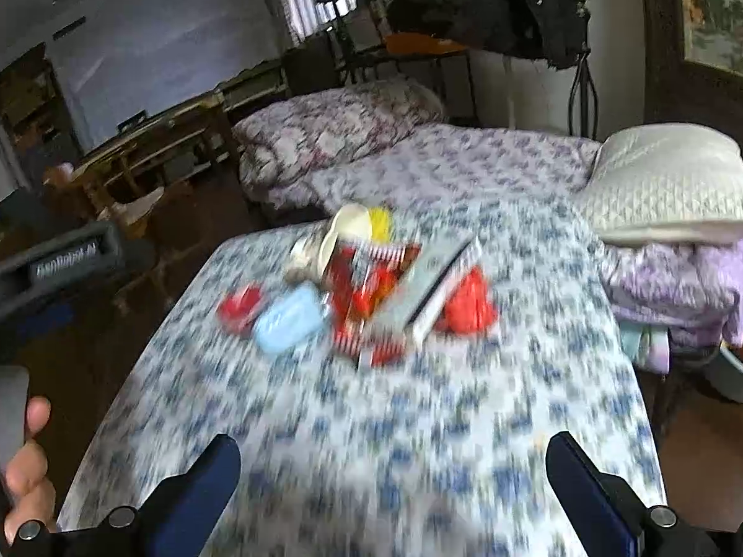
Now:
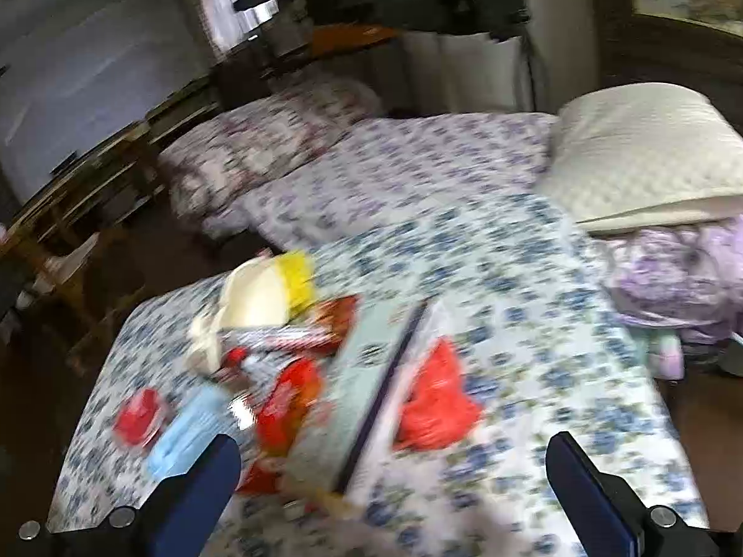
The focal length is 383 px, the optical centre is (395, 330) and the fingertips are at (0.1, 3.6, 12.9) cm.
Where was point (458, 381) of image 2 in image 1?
[485, 294]
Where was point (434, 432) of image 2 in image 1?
[466, 321]
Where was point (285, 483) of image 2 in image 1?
[364, 333]
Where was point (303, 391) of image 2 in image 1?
[382, 285]
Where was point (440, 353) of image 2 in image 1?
[475, 274]
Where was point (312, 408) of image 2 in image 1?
[387, 294]
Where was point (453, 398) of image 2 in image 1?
[481, 303]
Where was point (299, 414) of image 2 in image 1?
[379, 297]
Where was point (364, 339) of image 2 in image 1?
[430, 256]
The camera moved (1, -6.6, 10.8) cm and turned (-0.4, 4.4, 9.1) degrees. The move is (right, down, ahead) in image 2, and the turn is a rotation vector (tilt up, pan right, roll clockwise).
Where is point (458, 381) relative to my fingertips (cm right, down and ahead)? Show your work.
Same point in image 1: (485, 294)
Lens distortion: small
Without the rotation = (485, 294) rotated by (0.4, -4.4, -9.1) degrees = (448, 281)
Shift in y = 281 − 381 = -100 px
Pixels from centre = 281 − 330 = -49 px
Depth = (focal length × move down − pixels from centre × move ahead) ÷ shift = (383 × (-6.6) − (-49) × 10.8) ÷ (-100) = (-2527.8 − (-529.2)) ÷ (-100) = -1998.6 ÷ (-100) = 20.0 cm
Right of the camera = (x − centre x) × depth ÷ focal length = (458 − 395) × 20.0 ÷ 383 = 3.3 cm
Down from the camera = (y − centre y) × depth ÷ focal length = (381 − 330) × 20.0 ÷ 383 = 2.7 cm
Offset = (right, down, depth) − fingertips = (3.3, 2.7, 20.0) − (0.1, 3.6, 12.9) = (3.2, -0.9, 7.1) cm
Would closing now pinch that exact spot? no
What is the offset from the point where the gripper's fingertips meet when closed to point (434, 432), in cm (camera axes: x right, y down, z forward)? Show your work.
Same point in image 1: (466, 321)
Lens distortion: small
Without the rotation = (466, 321) rotated by (0.4, -4.4, -9.1) degrees = (434, 310)
Shift in y = 310 − 432 = -122 px
Pixels from centre = 310 − 330 = -20 px
Depth = (focal length × move down − pixels from centre × move ahead) ÷ shift = (383 × (-6.6) − (-20) × 10.8) ÷ (-122) = (-2527.8 − (-216)) ÷ (-122) = -2311.8 ÷ (-122) = 18.9 cm
Right of the camera ≈ 2.0 cm
Down from the camera ≈ 5.2 cm
Offset = (right, down, depth) − fingertips = (2.0, 5.2, 18.9) − (0.1, 3.6, 12.9) = (1.9, 1.6, 6.0) cm
Would closing now pinch that exact spot? no
